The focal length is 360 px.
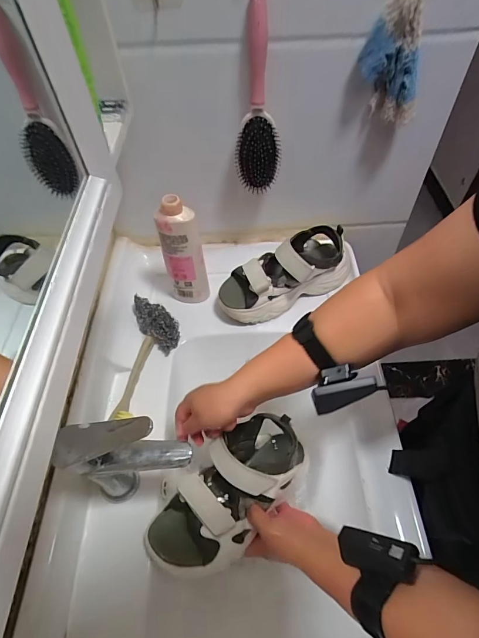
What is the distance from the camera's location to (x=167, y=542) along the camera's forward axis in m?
0.411

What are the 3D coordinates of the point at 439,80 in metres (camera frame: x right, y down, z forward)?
(0.292, -0.343, 0.544)

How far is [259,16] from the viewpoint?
18.42 inches

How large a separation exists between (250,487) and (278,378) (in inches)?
5.86

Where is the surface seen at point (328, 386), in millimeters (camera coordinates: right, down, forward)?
(98, 75, 382)

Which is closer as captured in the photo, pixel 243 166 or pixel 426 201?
pixel 243 166

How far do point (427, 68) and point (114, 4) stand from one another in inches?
16.27

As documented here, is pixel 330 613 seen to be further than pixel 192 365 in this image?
No

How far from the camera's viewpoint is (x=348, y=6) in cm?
50.1

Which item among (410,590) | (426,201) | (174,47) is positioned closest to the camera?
(410,590)

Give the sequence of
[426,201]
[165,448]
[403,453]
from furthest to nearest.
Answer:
[426,201] → [403,453] → [165,448]

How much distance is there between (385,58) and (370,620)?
25.62 inches

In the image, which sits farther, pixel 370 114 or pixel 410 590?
pixel 370 114

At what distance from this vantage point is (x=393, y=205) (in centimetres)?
70.7

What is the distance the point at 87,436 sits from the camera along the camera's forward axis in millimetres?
365

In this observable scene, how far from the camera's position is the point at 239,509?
1.435 feet

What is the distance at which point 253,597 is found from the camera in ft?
1.484

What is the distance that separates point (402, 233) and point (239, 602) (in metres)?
0.712

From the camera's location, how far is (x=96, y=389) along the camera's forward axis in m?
0.567

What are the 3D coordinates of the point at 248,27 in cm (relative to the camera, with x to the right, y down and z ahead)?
(1.3, -34.8, 46.9)

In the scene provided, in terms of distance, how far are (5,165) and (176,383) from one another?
447 mm

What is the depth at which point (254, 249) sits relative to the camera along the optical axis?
73.1 centimetres

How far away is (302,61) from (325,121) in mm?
87
